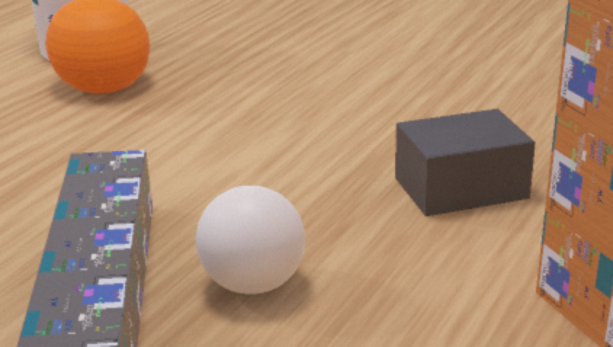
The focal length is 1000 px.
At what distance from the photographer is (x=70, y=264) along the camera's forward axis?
48.9 centimetres

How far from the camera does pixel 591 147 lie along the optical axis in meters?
0.454

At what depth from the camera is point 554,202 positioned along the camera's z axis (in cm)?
49.0

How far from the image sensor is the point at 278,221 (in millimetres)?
504

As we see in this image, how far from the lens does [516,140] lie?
23.54 inches

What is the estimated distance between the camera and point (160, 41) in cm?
87.7

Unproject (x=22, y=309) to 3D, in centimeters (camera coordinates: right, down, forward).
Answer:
(-14.6, 7.1, 52.5)

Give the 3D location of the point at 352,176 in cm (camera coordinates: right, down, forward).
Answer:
(3.0, 0.2, 64.8)

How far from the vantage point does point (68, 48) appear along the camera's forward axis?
73.7cm

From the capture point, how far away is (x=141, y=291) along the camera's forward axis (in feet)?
1.729

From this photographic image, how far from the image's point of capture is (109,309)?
1.490 feet
